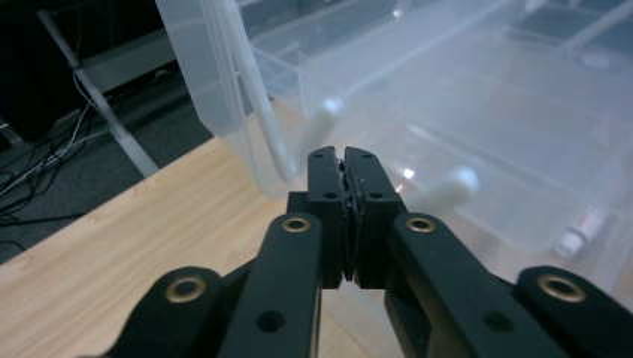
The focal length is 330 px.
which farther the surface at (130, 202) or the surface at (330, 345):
the surface at (130, 202)
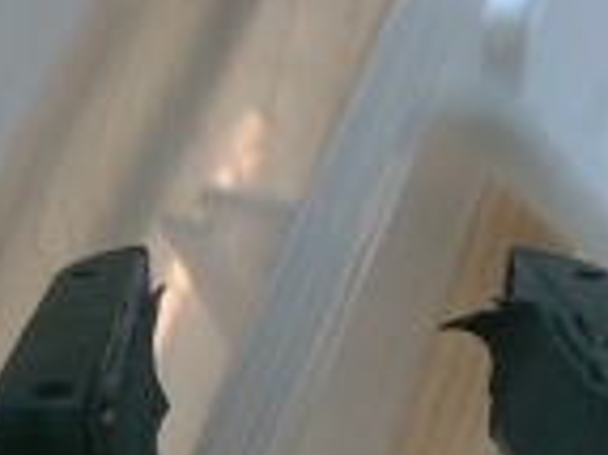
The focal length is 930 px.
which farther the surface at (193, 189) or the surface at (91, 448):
the surface at (193, 189)
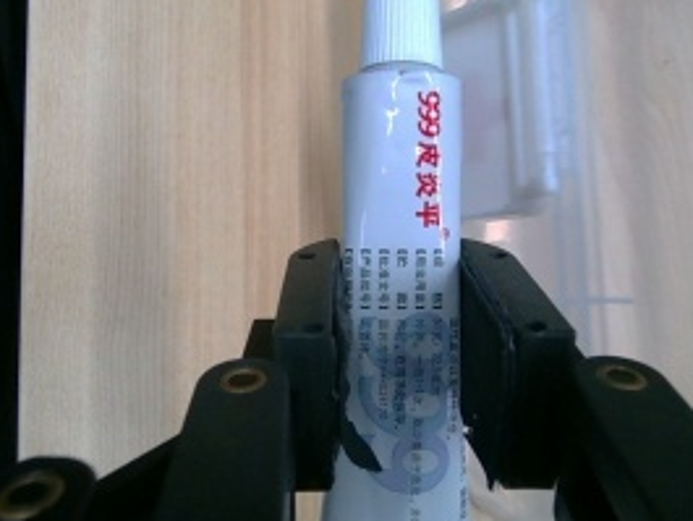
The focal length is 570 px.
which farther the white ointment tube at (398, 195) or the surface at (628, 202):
the surface at (628, 202)
